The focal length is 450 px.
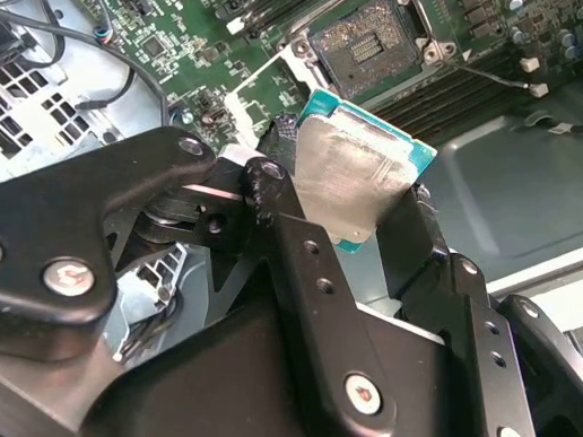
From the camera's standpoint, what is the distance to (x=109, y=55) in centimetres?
31.6

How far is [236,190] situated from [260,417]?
0.064 metres

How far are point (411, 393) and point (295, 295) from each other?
0.083ft

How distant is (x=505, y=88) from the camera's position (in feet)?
0.974

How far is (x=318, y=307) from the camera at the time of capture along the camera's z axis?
0.074m

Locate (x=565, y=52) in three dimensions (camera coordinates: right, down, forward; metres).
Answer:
(0.177, -0.108, 0.275)

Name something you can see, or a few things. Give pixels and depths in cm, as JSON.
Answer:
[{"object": "cpu", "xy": [353, 159], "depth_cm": 14.1}]

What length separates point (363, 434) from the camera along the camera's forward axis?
5.8 cm

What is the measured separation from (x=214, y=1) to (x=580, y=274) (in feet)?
0.839

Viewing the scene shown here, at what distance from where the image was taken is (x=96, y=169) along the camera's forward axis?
8.4 cm

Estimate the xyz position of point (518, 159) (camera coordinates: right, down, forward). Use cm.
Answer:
(14.5, -3.8, 27.7)

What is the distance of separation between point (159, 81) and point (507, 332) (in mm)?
285

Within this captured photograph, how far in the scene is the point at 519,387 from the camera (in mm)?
79

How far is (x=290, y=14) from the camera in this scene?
278 millimetres

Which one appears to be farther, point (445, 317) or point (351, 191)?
point (351, 191)

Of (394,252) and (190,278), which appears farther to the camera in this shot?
(190,278)

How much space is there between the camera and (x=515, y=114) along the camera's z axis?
306 millimetres

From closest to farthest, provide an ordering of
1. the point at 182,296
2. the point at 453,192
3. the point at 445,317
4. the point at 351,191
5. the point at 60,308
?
the point at 60,308
the point at 445,317
the point at 351,191
the point at 453,192
the point at 182,296
